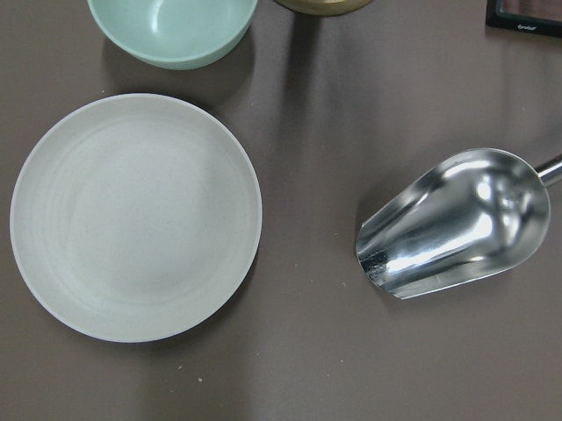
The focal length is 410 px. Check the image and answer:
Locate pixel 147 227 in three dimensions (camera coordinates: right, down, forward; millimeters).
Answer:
(-115, 16, 345)

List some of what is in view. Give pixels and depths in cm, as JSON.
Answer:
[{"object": "empty off-white plate", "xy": [135, 216], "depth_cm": 34.6}]

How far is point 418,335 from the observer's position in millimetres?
342

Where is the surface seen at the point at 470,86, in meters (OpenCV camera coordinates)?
(0.169, -0.110, 0.364)

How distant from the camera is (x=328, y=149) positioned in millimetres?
357

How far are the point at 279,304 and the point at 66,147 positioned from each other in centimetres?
22.1

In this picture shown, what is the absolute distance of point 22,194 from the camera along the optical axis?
325mm

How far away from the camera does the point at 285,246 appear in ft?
1.143

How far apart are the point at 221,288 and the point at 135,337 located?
7.7cm

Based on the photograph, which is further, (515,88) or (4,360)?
(515,88)

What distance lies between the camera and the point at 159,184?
0.349 m

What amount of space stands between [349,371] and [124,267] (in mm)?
207

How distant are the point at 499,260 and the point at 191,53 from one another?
1.015 ft

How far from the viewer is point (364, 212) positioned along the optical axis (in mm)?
352

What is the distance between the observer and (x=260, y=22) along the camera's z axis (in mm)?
368

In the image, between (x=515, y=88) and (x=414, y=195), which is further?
(x=515, y=88)

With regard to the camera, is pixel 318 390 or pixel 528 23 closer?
pixel 318 390

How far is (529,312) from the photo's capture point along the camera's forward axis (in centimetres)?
34.5
